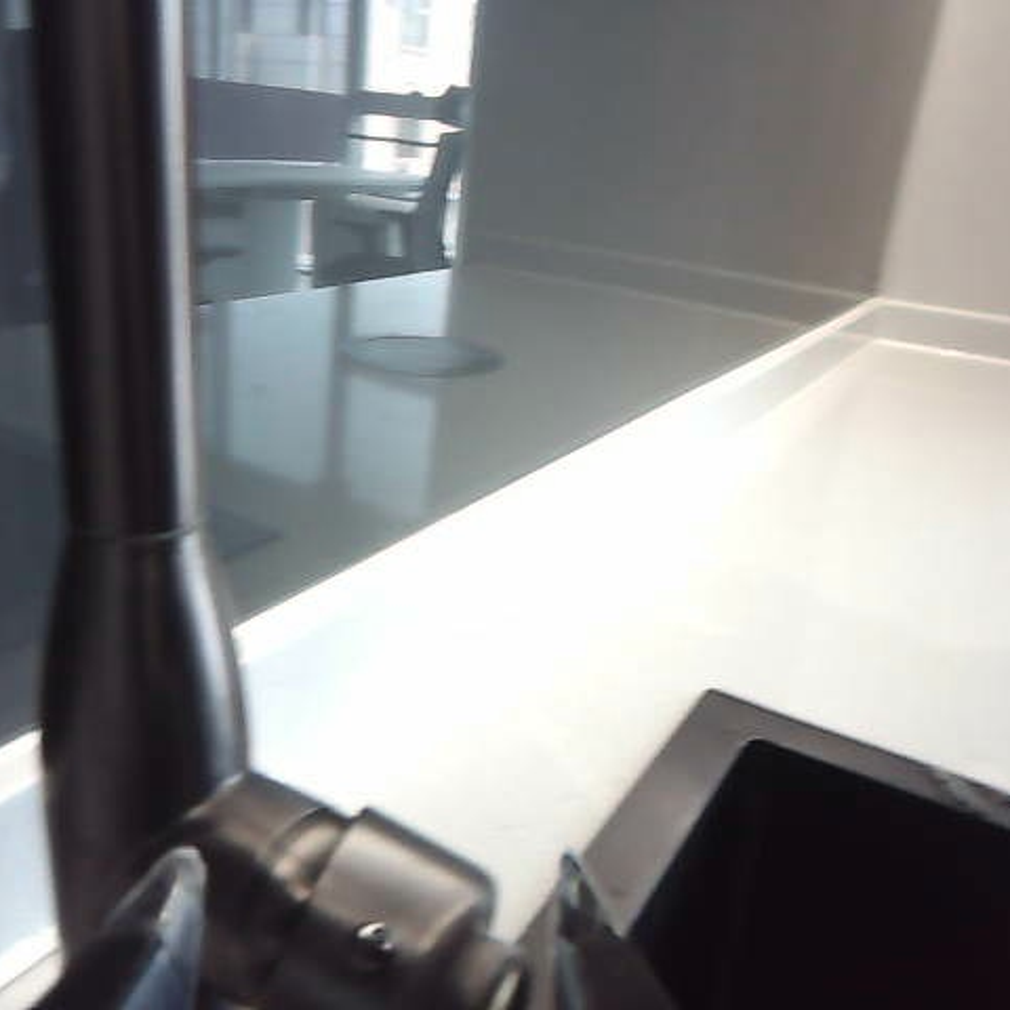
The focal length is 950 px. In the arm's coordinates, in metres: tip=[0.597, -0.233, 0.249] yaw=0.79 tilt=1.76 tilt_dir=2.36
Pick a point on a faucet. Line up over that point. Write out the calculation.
Faucet: at (322, 905)
Going straight down, the gripper lands: below the image
Gap right in the image: about -0.015 m
Gap up in the image: about 0.051 m
Image right, in the arm's axes = (cos(yaw), sin(yaw)) = (cos(0.79), sin(0.79)) = (0.704, 0.710)
Image up, in the arm's axes = (-sin(yaw), cos(yaw)) = (-0.710, 0.704)
Move = gap right * image right + gap up * image up = -0.015 * (0.704, 0.710) + 0.051 * (-0.710, 0.704) = (-0.047, 0.025) m
Goal = tip + move = (0.597, -0.233) + (-0.047, 0.025) = (0.550, -0.208) m
Distance to move = sqrt((-0.047)^2 + 0.025^2) = 0.053 m
Lined up before the move (within 0.02 m)? 0.053 >= 0.02, so no
